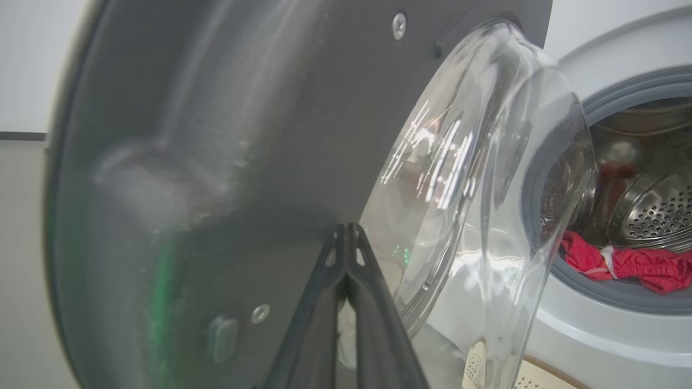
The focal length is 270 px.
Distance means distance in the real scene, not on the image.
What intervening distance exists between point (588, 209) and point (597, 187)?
6.2cm

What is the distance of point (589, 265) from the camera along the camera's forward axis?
41.9cm

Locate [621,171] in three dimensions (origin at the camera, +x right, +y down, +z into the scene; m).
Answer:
(0.646, -0.090, 0.588)

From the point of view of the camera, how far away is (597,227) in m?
0.65

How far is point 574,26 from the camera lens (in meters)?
0.30

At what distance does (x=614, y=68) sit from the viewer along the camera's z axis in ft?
1.01

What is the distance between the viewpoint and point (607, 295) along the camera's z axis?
0.40 meters

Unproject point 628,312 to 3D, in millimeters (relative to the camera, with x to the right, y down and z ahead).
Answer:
(437, 160, 384)

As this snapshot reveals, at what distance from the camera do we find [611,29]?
28.5cm

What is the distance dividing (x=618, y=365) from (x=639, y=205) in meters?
0.40

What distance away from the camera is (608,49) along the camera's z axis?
0.30 meters

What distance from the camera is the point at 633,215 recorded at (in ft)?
1.92

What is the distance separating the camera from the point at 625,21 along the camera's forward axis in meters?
0.28

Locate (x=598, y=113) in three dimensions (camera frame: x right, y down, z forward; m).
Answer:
(0.332, -0.128, 0.330)
